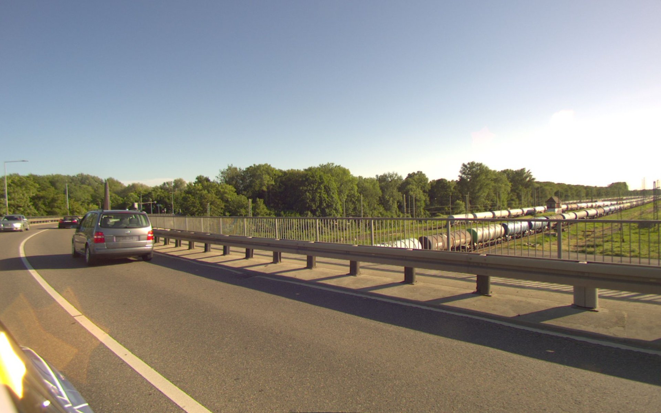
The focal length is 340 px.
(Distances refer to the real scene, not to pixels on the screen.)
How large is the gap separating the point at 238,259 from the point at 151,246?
2355 mm

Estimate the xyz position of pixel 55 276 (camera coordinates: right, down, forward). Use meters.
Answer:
(-6.51, 1.66, 8.30)

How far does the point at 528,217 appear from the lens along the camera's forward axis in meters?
7.40

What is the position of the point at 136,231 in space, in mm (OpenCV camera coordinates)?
(-5043, 666, 9147)

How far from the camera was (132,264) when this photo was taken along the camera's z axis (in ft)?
32.8

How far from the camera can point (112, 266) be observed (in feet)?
31.9

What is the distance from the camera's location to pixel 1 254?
513 inches

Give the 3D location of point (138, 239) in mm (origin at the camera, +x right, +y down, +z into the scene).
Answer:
(-5055, 905, 9313)

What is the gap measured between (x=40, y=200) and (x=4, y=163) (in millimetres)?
23928

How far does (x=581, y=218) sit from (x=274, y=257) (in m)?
7.33

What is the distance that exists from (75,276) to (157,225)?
2.35m

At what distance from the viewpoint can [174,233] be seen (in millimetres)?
13069

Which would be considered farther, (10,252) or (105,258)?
(10,252)

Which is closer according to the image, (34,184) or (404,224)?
(404,224)

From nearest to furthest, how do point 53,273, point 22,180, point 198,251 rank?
1. point 53,273
2. point 198,251
3. point 22,180

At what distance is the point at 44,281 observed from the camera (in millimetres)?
7614

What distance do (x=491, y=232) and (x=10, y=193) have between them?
84.3 metres

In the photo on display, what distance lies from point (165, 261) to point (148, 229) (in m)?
1.39

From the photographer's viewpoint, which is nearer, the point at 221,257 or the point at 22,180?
the point at 221,257

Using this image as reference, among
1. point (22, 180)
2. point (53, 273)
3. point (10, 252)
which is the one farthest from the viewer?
point (22, 180)

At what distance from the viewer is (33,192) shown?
227ft

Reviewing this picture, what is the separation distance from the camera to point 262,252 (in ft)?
36.6

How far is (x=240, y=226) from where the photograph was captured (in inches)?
623
